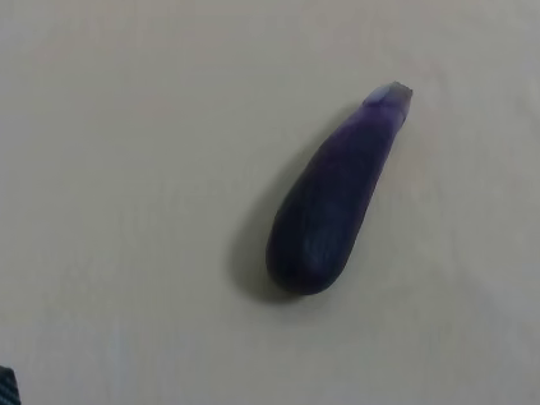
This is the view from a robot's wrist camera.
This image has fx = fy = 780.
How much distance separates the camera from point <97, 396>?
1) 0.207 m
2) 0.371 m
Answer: 2
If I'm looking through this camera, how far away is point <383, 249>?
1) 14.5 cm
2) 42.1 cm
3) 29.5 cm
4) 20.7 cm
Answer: 2
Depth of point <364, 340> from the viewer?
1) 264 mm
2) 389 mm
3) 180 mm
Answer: 2
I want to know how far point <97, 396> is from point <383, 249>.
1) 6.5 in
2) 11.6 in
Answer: 1
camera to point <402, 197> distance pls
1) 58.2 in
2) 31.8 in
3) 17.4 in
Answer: 3
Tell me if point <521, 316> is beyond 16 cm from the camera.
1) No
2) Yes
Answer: 2
